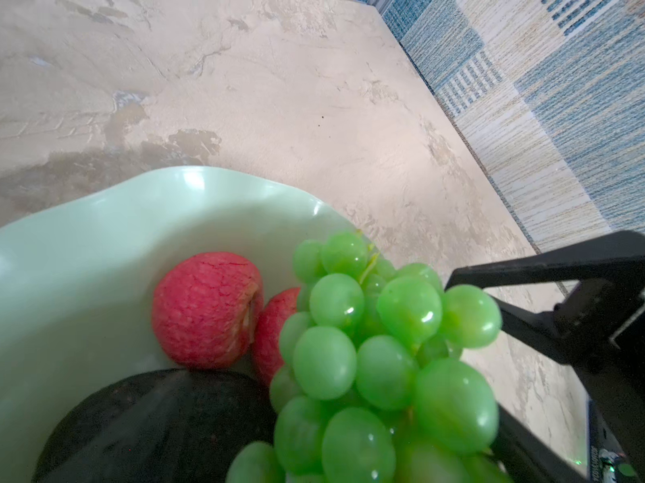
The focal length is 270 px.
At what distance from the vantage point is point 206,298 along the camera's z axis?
0.400 feet

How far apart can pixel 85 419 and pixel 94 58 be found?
21.5 cm

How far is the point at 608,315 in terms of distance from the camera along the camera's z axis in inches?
4.82

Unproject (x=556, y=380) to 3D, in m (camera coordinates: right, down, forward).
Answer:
(0.327, 0.181, 0.388)

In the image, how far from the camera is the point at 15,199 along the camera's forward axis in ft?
0.453

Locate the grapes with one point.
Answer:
(386,355)

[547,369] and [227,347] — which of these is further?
[547,369]

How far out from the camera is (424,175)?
39.0 cm

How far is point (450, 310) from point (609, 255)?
80mm

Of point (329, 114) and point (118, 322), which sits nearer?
point (118, 322)

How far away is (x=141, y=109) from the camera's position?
0.628 feet

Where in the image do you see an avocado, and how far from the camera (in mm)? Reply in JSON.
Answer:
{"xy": [157, 422], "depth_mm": 77}

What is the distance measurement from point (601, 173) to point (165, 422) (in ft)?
2.201

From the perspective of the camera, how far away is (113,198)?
11.3 cm

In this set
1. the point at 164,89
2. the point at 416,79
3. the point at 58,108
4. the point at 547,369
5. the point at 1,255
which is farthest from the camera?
the point at 416,79

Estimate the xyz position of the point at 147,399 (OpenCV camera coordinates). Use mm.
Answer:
(-50, 43, 79)

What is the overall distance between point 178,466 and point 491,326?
0.115 metres

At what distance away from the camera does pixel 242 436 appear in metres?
0.112

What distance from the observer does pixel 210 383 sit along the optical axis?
117 mm
